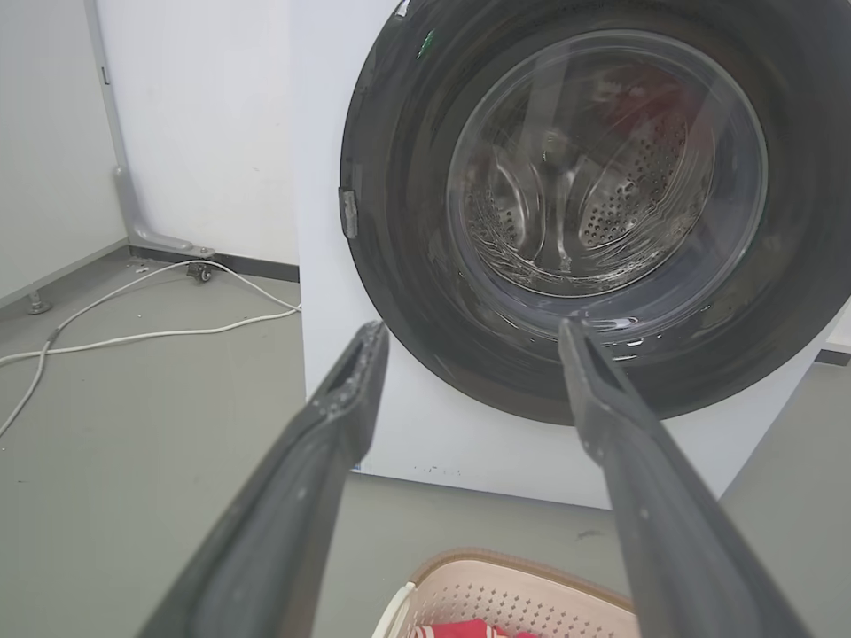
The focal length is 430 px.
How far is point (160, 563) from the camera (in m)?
0.532
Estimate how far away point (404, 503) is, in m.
0.661
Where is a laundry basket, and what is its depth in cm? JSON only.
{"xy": [505, 594], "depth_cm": 46.1}
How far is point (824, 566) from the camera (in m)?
0.657
